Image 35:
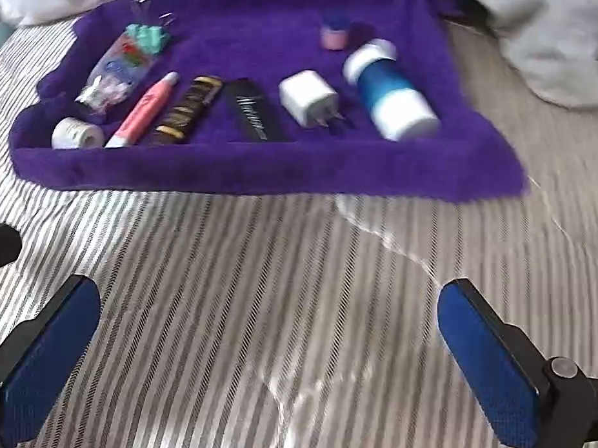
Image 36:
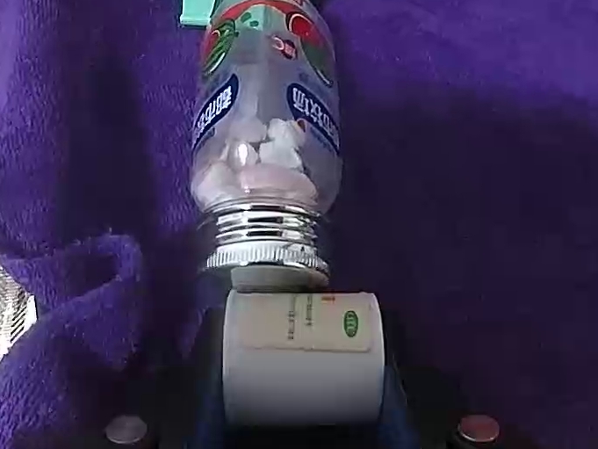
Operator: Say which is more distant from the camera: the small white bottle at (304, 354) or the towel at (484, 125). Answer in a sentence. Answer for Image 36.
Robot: Between the small white bottle at (304, 354) and the towel at (484, 125), the object deeper in the scene is the towel.
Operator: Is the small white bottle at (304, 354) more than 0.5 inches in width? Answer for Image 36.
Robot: Yes.
